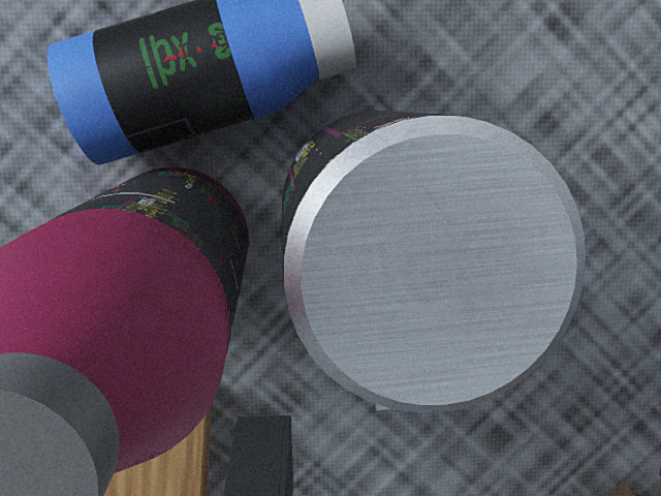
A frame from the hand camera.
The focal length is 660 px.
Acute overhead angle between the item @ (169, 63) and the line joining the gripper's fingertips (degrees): 16°
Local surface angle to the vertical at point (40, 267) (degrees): 24°
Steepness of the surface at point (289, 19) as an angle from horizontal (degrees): 30°
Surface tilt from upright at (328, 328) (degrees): 90°
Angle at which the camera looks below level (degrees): 77°
